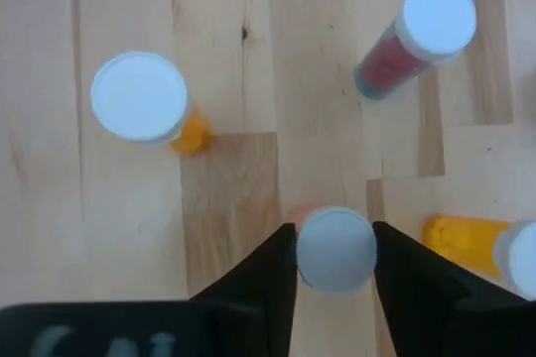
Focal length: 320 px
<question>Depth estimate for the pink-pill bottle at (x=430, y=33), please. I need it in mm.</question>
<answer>Roughly 102 millimeters.</answer>
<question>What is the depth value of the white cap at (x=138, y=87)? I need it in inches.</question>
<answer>3.4 inches from the camera.</answer>
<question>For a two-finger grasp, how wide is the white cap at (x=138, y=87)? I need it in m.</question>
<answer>Looks like 0.025 meters.</answer>
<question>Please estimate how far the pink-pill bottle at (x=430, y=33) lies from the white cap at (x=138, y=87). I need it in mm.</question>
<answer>Somewhere around 90 millimeters.</answer>
